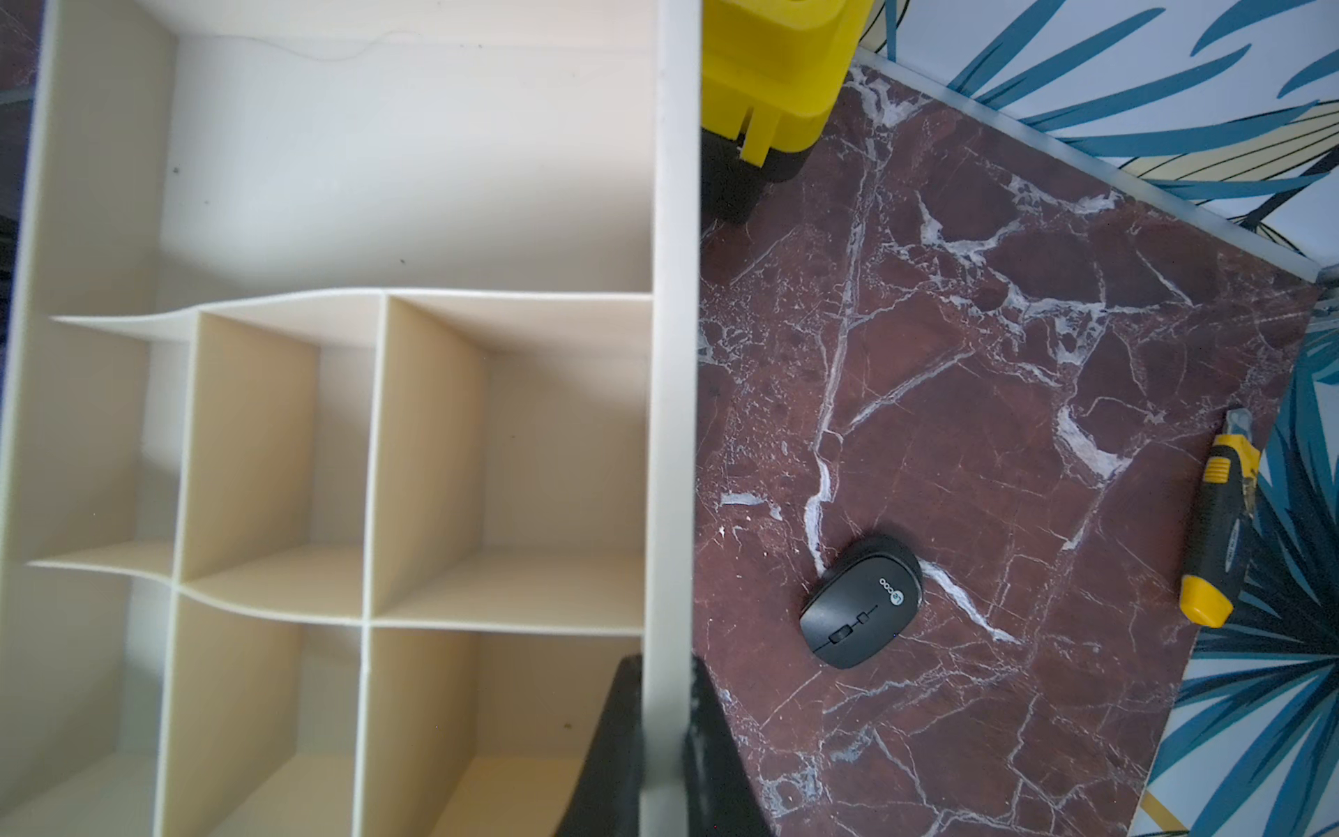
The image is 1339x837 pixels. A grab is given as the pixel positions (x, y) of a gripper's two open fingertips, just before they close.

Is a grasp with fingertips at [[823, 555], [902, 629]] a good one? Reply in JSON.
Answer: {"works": true}

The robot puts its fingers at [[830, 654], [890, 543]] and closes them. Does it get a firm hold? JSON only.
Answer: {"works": false, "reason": "too_narrow"}

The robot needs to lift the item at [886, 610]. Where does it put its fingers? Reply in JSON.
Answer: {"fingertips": [[801, 575], [879, 658]]}

